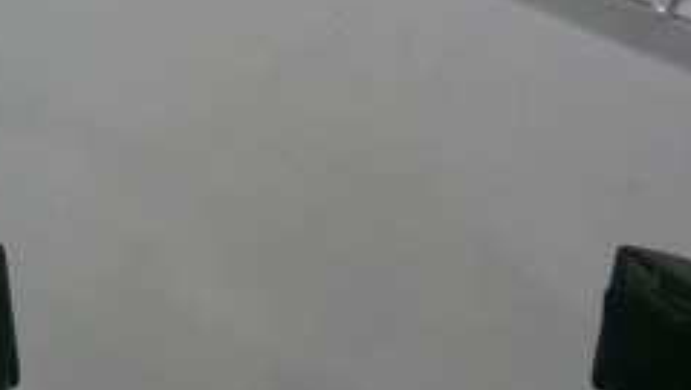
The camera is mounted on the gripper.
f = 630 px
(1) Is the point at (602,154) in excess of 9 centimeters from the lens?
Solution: yes
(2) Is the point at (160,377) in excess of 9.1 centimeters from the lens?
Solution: yes
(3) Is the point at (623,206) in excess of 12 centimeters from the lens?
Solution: yes
